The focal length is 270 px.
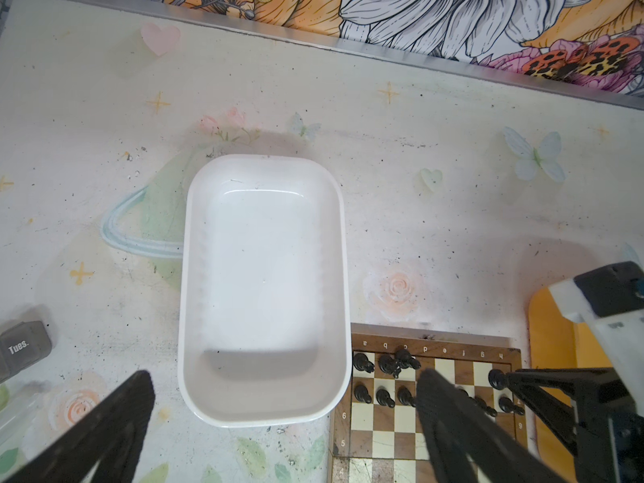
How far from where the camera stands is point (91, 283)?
0.28 meters

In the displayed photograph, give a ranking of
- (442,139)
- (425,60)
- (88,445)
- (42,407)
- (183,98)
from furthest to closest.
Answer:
(425,60) → (442,139) → (183,98) → (42,407) → (88,445)

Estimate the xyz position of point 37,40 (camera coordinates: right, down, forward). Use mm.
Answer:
(-370, -245, 298)

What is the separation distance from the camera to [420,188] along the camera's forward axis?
407 mm

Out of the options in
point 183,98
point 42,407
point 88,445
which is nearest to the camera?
point 88,445

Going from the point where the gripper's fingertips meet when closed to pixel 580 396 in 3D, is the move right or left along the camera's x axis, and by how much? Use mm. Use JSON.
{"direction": "right", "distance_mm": 197}

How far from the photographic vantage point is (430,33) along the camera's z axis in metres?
0.44

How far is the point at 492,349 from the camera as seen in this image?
1.234ft

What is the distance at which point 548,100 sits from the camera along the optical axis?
1.635 ft

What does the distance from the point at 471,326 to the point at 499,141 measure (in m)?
0.27

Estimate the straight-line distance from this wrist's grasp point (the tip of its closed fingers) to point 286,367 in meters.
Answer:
0.24

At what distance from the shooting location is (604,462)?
0.690ft

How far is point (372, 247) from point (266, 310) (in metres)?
0.16

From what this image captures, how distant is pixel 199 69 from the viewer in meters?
0.35

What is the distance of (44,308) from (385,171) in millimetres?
443

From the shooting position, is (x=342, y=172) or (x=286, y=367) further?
(x=342, y=172)

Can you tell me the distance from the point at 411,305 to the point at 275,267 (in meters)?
0.18

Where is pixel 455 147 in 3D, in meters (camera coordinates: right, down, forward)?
(0.197, -0.134, 0.435)

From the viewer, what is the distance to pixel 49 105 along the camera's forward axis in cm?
29.1

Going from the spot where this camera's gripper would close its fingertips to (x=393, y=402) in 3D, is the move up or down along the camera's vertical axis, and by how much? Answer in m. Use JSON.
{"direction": "down", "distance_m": 0.113}

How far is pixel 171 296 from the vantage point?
0.30 meters

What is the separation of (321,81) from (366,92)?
0.07m

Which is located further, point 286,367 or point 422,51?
point 422,51

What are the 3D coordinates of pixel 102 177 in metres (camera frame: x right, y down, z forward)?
(-0.268, -0.073, 0.295)

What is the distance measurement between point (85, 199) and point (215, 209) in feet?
0.50

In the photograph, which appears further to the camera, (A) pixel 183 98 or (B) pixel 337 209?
(A) pixel 183 98

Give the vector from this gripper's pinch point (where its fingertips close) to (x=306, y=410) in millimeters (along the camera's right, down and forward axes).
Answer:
(-3, 101, 167)
